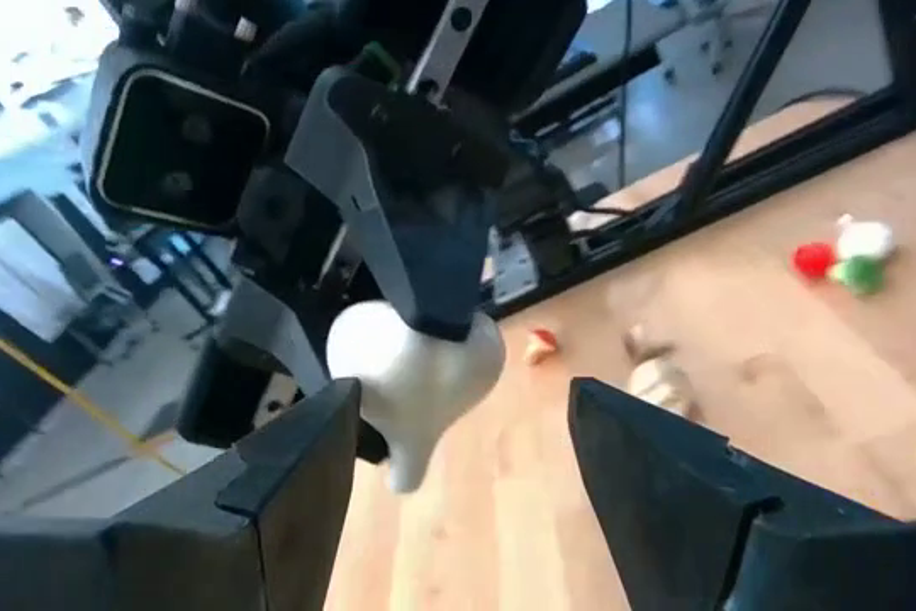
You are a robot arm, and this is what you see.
To line the gripper up with the white bulb at x=426, y=375, it needs to move 0.9 centimetres to the left.
